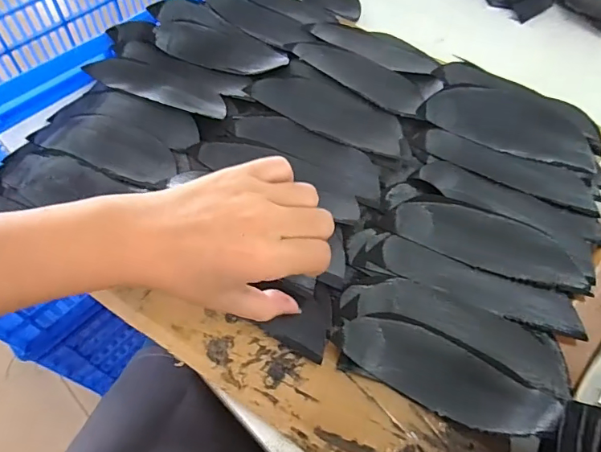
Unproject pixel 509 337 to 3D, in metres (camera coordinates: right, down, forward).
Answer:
(0.133, 0.070, 0.301)

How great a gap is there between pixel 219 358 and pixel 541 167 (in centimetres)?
28.5

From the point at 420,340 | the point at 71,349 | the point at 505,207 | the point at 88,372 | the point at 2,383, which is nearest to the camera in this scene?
the point at 420,340

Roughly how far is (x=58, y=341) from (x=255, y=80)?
52.1 cm

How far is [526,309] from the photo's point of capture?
0.310m

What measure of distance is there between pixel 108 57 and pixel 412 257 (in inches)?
12.72

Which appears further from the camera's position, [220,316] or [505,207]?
[505,207]

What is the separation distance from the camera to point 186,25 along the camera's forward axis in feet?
1.345

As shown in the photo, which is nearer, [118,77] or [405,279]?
[405,279]

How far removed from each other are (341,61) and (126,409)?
39.3cm

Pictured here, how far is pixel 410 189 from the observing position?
0.349 meters

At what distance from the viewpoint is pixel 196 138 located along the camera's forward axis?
357 mm

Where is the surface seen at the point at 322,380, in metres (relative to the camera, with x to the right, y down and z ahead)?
(0.013, 0.094, 0.290)

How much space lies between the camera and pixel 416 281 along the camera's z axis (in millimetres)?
316

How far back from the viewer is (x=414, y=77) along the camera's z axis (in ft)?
1.294

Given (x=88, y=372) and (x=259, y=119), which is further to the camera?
(x=88, y=372)

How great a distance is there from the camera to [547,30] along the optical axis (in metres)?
0.474

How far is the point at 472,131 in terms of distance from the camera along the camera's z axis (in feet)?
1.214

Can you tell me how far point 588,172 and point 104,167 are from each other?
0.383 m

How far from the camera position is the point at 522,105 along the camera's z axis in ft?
1.222

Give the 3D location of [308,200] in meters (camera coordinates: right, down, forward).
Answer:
(0.004, -0.016, 0.261)

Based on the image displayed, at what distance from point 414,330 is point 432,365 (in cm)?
2.3

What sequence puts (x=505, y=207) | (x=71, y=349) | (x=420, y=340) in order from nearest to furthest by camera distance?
(x=420, y=340), (x=505, y=207), (x=71, y=349)
